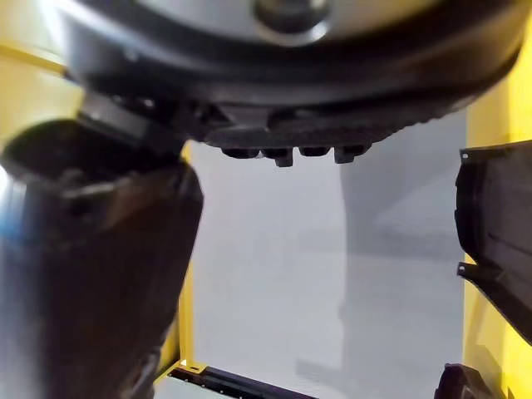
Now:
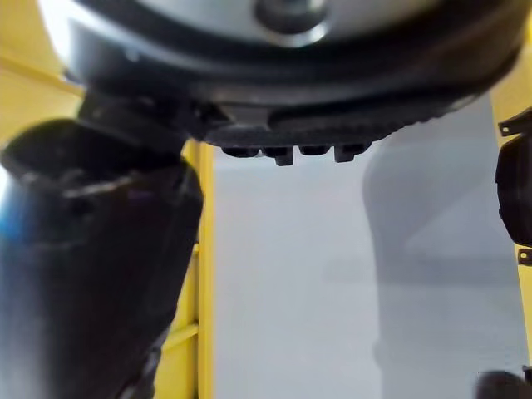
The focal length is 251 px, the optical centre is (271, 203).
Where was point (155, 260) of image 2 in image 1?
on the gripper
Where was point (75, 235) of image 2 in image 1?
on the gripper
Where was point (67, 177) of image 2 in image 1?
on the gripper
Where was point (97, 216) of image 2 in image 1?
on the gripper
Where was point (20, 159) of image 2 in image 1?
on the gripper
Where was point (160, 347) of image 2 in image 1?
on the gripper
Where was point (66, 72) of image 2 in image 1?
on the gripper
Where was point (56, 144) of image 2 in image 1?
on the gripper
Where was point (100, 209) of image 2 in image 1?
on the gripper
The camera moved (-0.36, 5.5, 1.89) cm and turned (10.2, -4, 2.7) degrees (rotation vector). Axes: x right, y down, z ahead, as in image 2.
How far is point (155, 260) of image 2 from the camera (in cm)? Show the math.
Same point in image 1: it moves with the camera, so can't triangulate
Estimated depth ≈ 5.3 cm
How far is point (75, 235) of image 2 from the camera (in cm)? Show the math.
Same point in image 1: it moves with the camera, so can't triangulate
Estimated depth ≈ 4.2 cm
